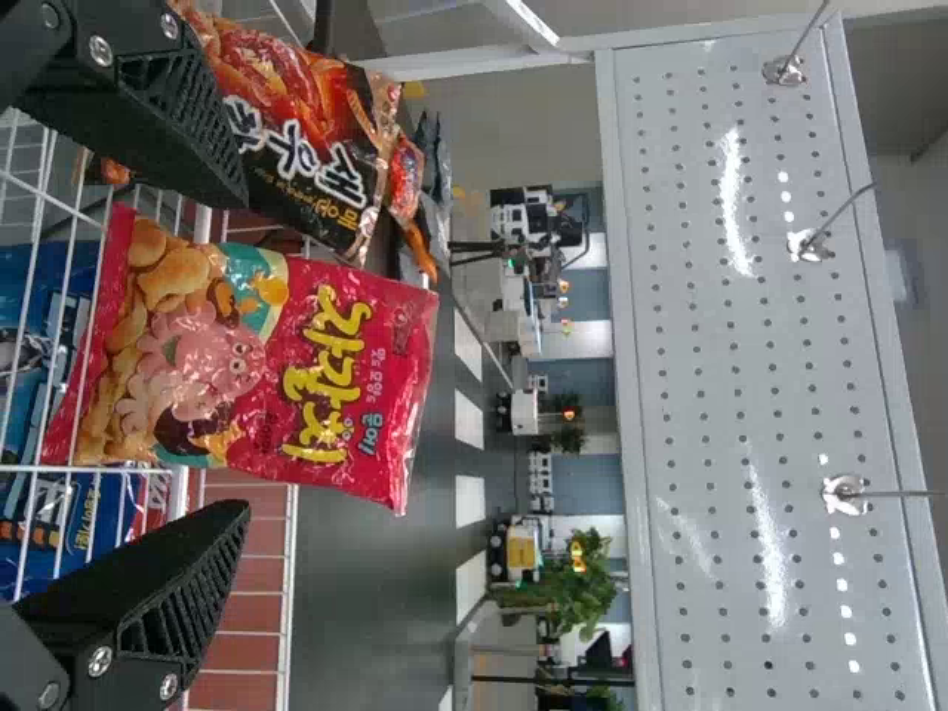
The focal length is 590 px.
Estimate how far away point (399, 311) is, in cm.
46.0
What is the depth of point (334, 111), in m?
0.45
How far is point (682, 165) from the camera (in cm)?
44.3
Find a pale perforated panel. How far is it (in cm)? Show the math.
Pixel: (757, 371)
Opposite edges: (617, 379), (902, 359)
Size in the image = √((902 - 617)² + (379 - 359)²) = 286 px
Real size ≈ 19.1 cm
Depth = focal length × real size / size in the image = 590 × 19.1 / 286 = 39.4 cm
